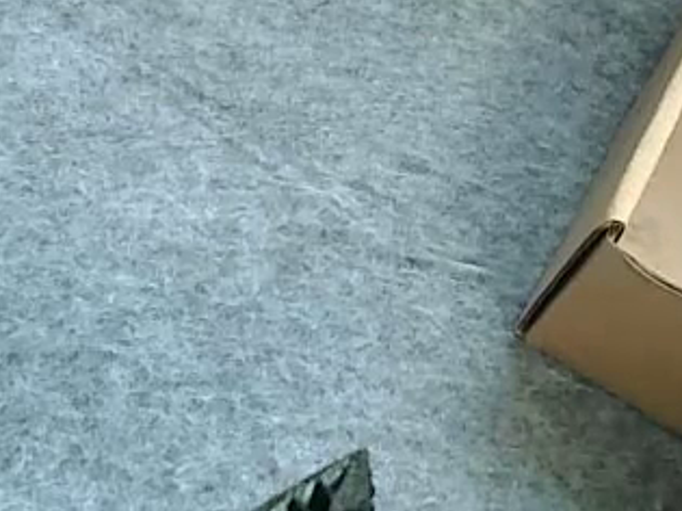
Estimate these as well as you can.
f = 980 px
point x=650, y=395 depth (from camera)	9 inches
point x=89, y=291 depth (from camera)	8 inches
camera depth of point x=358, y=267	9 inches
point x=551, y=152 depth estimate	10 inches
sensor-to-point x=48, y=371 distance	8 inches
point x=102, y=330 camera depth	8 inches
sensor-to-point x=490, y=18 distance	11 inches
